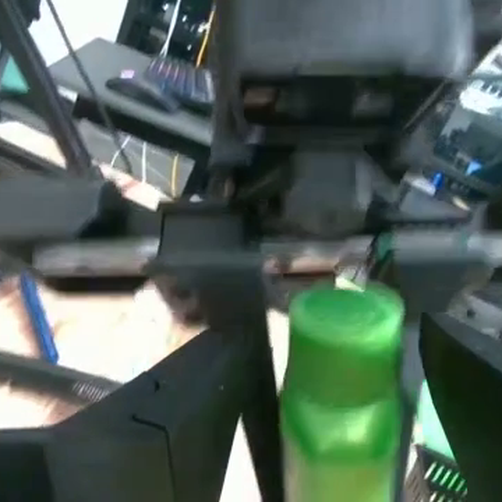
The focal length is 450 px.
Determine how far the end effector tips are from the bottle at (x=339, y=402). Use centimetres. Round it.
3 centimeters
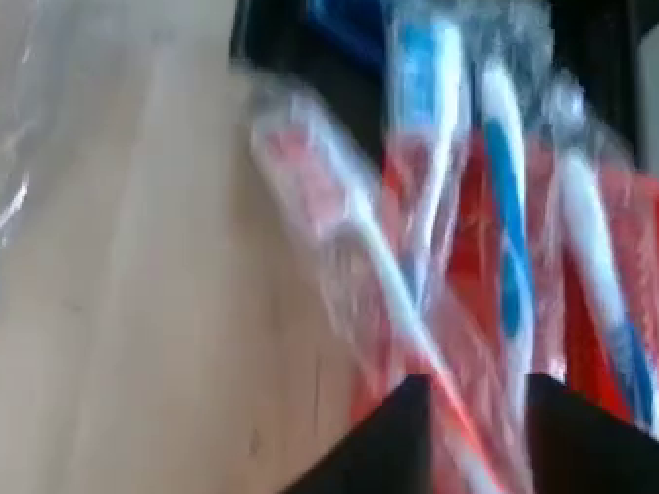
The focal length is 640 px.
Determine how far the end effector tips are from the toothbrush at (x=581, y=193). Use centimetres. Round it.
12 centimeters
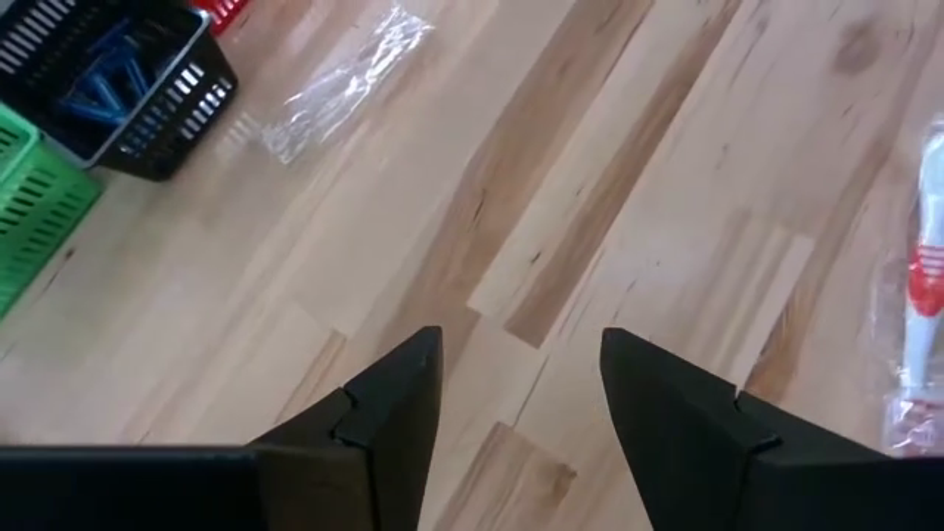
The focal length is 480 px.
Determine how far the end effector tips are from the black bin at (x=50, y=28). Use centimetres. Round it.
42 centimeters
